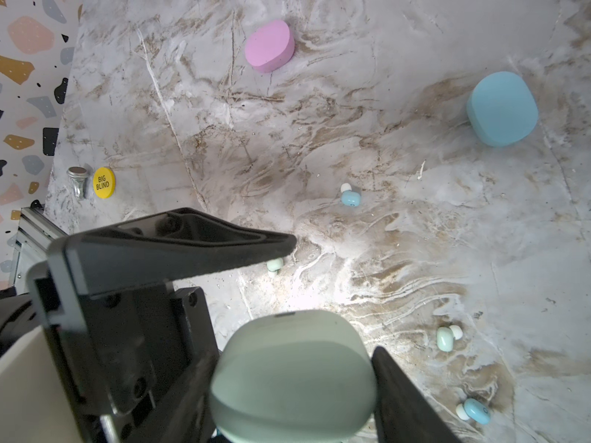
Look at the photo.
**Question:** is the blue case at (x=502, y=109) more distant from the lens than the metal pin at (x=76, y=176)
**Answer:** no

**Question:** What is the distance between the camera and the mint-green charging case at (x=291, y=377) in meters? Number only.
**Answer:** 0.082

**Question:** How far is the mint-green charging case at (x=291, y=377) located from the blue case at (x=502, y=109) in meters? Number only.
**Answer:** 0.263

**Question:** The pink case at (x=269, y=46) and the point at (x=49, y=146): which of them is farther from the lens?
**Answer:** point at (x=49, y=146)

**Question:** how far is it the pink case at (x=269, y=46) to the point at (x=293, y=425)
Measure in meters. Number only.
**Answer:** 0.326

